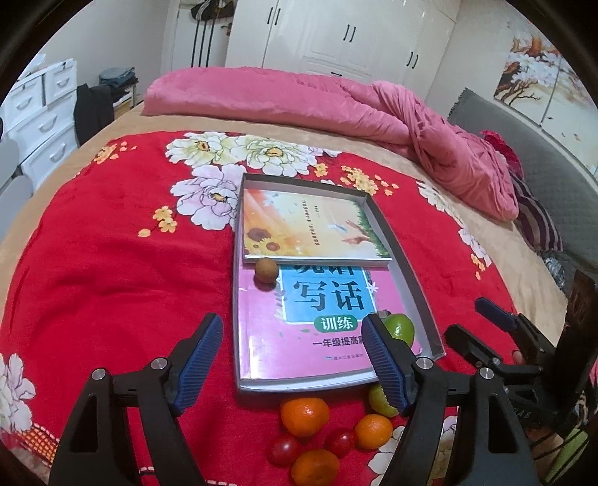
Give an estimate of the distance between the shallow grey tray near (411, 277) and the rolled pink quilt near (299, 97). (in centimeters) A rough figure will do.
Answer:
Roughly 63 cm.
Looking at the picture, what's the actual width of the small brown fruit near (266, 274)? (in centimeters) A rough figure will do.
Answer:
3 cm wide.
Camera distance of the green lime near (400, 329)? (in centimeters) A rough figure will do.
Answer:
21 cm, roughly.
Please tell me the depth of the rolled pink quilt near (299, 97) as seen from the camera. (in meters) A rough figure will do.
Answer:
About 0.60 m.
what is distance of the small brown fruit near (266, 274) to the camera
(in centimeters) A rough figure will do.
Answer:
Depth: 24 cm.
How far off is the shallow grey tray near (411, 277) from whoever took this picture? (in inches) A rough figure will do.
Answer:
I'd estimate 11 in.
